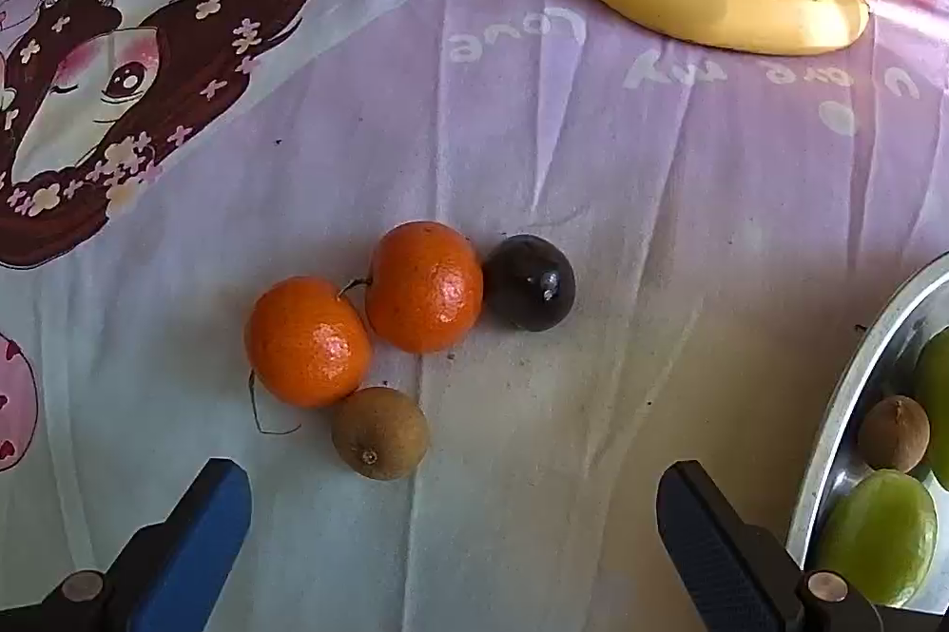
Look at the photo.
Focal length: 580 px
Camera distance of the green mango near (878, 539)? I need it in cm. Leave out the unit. 12
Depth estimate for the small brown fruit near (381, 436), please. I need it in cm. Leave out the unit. 15
